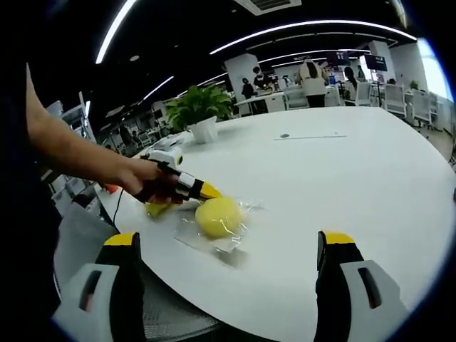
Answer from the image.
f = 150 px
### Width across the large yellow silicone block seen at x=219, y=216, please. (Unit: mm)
I'd put it at 75 millimetres.

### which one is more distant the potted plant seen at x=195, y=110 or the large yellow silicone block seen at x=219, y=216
I'd go with the potted plant.

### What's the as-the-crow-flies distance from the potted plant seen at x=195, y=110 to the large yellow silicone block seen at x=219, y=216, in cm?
The distance is about 63.7 centimetres.

